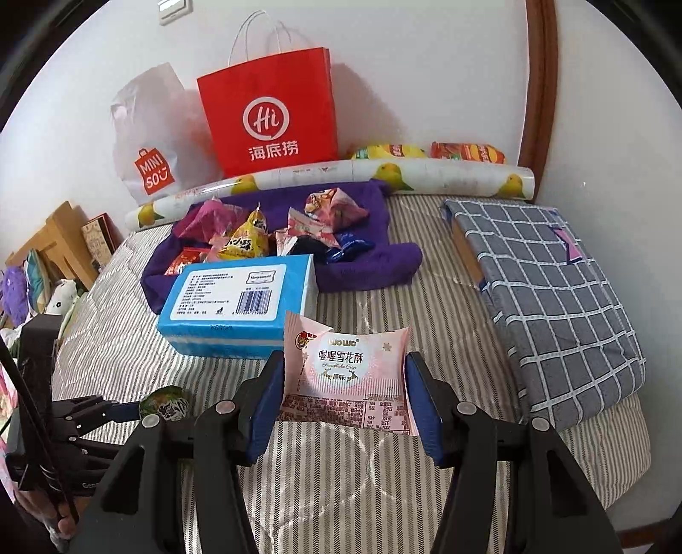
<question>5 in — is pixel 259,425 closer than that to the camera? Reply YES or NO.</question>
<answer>YES.</answer>
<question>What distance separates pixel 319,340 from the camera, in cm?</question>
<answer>11.5 cm.</answer>
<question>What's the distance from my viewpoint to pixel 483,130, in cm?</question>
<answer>47.1 cm.</answer>
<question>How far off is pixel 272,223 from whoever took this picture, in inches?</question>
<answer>15.7 in.</answer>
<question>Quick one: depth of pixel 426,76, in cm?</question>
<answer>39.5 cm.</answer>
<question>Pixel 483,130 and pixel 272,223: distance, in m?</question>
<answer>0.519 m.</answer>
